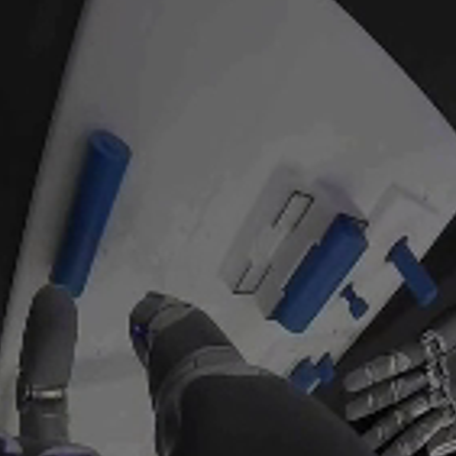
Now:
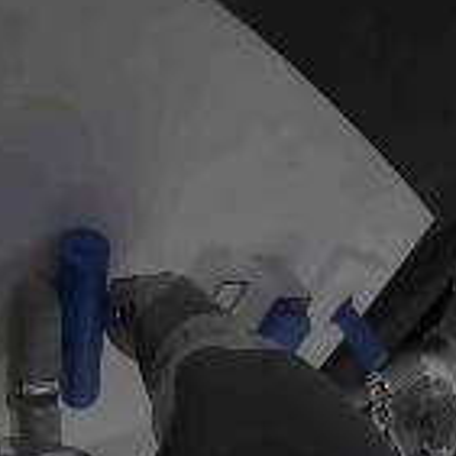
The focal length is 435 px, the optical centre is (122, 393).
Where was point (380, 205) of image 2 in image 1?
[432, 154]
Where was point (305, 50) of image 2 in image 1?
[360, 4]
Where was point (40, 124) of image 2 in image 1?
[164, 46]
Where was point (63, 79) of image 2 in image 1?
[182, 14]
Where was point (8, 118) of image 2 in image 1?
[142, 38]
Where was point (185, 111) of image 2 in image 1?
[268, 47]
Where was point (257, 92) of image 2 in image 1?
[322, 36]
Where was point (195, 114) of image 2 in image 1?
[275, 50]
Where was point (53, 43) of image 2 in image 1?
out of view
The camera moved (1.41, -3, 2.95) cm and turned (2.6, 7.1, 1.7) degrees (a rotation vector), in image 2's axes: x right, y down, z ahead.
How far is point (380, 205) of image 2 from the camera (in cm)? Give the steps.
Match in image 1: (432, 154)
Lens distortion: too large to triangulate
Depth ≈ 21.4 cm
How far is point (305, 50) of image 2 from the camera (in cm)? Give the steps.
Match in image 1: (360, 4)
Lens distortion: too large to triangulate
Depth ≈ 11.2 cm
